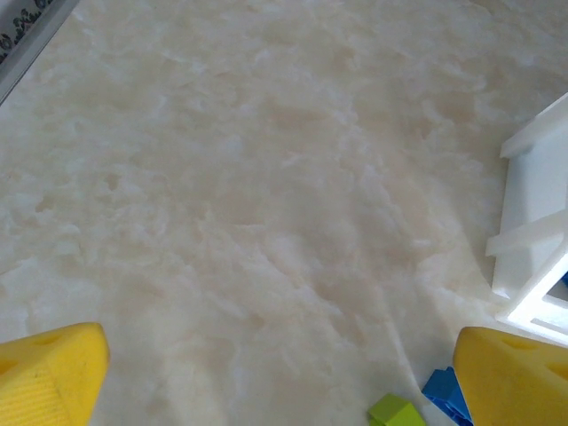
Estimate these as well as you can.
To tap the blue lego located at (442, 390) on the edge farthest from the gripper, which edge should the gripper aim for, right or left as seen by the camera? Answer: right
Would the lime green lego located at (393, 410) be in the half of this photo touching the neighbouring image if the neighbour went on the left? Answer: no
